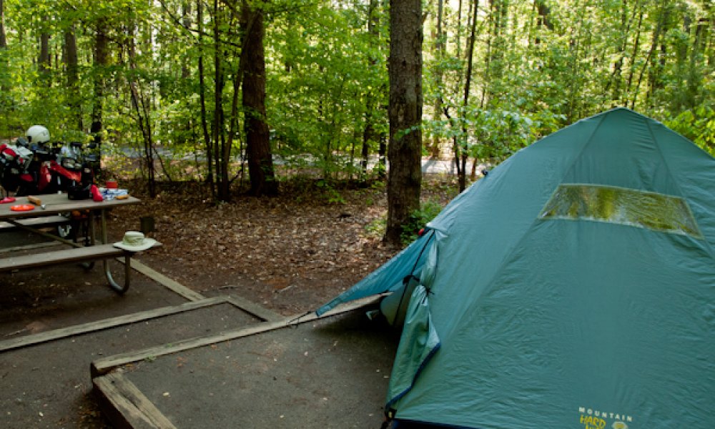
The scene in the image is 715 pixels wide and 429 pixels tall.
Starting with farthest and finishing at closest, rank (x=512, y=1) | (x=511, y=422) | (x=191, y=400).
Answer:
(x=512, y=1)
(x=191, y=400)
(x=511, y=422)

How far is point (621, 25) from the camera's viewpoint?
1038 centimetres

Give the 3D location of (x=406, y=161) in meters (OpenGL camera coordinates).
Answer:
(0.62, 0.67, -6.92)

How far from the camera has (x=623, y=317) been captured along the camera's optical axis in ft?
9.41

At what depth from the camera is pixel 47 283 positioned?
5871 mm

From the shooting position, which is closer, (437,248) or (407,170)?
(437,248)

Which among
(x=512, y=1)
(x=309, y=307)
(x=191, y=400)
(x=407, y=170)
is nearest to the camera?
(x=191, y=400)

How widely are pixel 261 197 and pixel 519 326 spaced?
816 cm

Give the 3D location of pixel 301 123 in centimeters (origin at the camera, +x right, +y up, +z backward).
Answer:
(-107, 174, -1038)

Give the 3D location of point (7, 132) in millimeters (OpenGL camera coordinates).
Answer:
(-6884, 1610, -10703)

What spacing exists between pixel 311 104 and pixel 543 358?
8.59m

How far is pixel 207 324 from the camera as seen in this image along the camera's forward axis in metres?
4.80

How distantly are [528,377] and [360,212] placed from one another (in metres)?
7.02

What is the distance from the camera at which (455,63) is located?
9.77 metres

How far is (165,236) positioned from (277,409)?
5.64m

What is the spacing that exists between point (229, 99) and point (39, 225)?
480 centimetres

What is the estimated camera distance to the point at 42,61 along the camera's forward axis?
1970cm

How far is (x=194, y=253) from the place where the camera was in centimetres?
746

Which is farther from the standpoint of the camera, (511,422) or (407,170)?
(407,170)

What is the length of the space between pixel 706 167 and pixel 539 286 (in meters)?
1.35

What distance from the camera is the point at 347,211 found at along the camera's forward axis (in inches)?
385

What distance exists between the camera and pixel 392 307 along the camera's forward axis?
14.3ft

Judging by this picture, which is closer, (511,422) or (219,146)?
(511,422)
